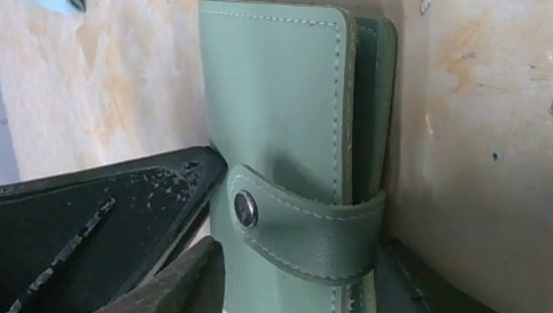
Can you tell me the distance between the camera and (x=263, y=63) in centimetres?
15.2

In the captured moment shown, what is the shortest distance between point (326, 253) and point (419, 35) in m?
0.055

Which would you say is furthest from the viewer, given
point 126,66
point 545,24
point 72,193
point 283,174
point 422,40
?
point 126,66

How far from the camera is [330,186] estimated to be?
0.458ft

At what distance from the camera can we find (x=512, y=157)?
0.114 metres

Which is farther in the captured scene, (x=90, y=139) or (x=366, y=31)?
(x=90, y=139)

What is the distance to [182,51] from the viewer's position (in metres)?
0.231

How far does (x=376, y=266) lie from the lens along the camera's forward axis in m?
0.146

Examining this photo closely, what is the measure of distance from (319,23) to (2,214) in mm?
118

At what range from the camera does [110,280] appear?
0.597 ft

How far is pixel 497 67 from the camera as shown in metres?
0.112

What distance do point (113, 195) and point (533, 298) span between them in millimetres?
127

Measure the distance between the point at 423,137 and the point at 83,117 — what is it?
28.5 centimetres

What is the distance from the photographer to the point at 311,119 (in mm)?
140

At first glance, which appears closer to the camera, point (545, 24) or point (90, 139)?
point (545, 24)

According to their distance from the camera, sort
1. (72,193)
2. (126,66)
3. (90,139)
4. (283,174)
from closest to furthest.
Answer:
(283,174)
(72,193)
(126,66)
(90,139)

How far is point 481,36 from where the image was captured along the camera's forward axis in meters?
0.114

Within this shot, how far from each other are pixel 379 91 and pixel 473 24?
2.7 cm

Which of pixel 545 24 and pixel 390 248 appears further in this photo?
pixel 390 248

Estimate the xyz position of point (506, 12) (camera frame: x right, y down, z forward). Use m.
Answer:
(0.044, -0.028, 0.108)

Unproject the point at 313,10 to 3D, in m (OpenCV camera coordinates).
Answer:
(0.009, -0.033, 0.133)

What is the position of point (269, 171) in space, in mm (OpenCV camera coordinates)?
(-2, 4, 160)

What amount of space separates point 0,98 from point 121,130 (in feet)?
1.318
